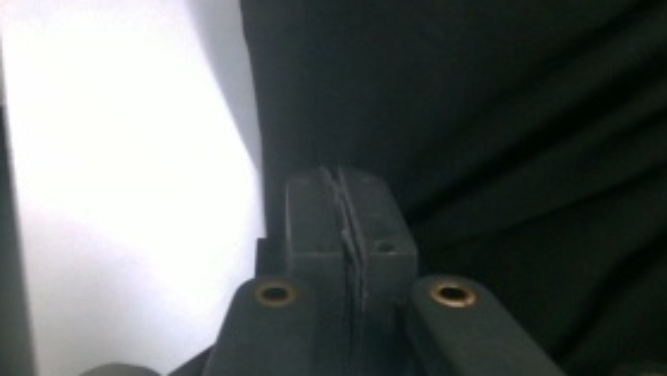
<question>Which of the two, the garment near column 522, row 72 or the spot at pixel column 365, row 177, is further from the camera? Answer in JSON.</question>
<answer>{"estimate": "garment near column 522, row 72"}</answer>
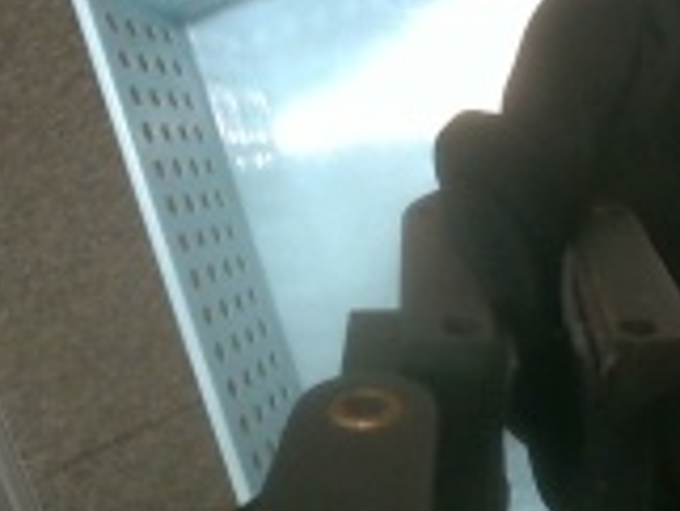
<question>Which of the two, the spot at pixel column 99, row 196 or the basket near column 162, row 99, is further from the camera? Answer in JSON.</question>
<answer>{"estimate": "spot at pixel column 99, row 196"}</answer>
